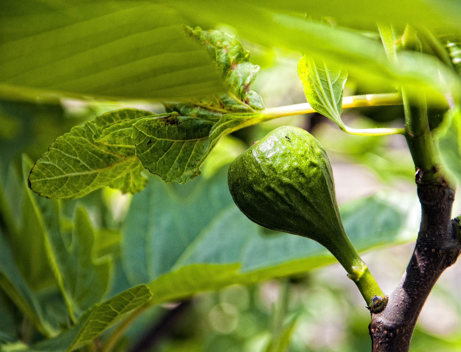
the unripe fig width across (inches): 1.2
camera proximity the shaded leaf at pixel (225, 238) vs the unripe fig: unripe fig
longest side of the fig fruit neck (inches): 1.1
the fig stem at pixel (346, 104) depth from viewpoint (inches): 8.6
the fig fruit neck observed depth (inches): 8.2
